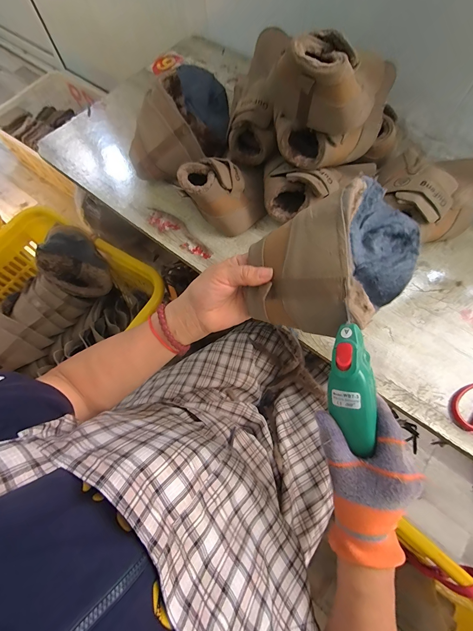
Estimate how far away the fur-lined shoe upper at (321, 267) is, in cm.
34.1
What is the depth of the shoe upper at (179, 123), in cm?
60.8
